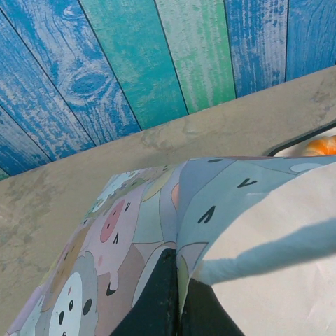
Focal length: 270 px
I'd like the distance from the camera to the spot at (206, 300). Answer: Approx. 6.0 centimeters.
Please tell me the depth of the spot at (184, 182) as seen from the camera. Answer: Approx. 13.0 centimeters.
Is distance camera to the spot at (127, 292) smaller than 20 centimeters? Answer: Yes.
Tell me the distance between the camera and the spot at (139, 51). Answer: Approx. 42.0 centimeters.
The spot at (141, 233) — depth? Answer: Approx. 13.4 centimeters.
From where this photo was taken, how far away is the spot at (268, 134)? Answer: Approx. 42.2 centimeters.
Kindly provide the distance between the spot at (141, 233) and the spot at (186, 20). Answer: Approx. 36.3 centimeters.
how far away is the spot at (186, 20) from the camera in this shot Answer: Approx. 39.6 centimeters.
